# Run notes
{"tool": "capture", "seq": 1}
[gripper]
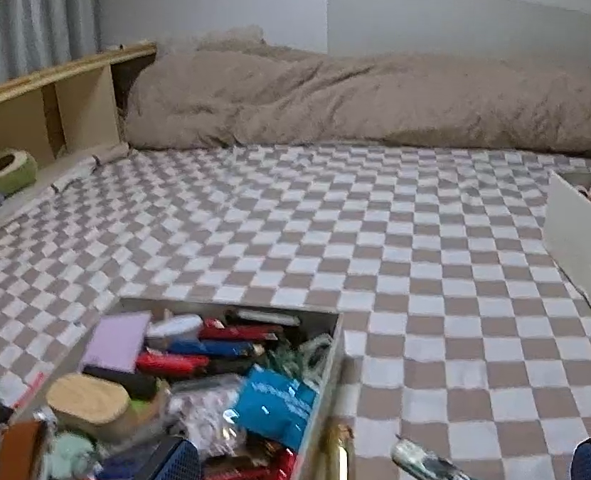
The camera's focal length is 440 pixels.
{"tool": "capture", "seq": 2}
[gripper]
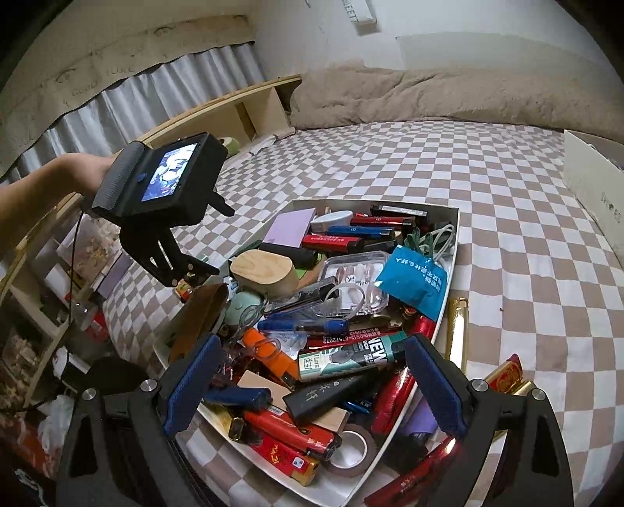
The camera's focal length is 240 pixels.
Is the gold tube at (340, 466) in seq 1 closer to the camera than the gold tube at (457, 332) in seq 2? No.
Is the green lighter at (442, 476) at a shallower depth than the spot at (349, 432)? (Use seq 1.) Yes.
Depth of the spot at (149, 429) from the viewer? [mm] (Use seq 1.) 293
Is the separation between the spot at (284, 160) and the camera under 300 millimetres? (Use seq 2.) No.
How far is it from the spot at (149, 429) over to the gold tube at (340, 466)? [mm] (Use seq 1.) 146
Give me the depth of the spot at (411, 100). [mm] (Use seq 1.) 1022
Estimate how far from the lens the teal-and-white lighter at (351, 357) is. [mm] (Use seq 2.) 157
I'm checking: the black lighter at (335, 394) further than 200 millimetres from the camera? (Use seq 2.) No.
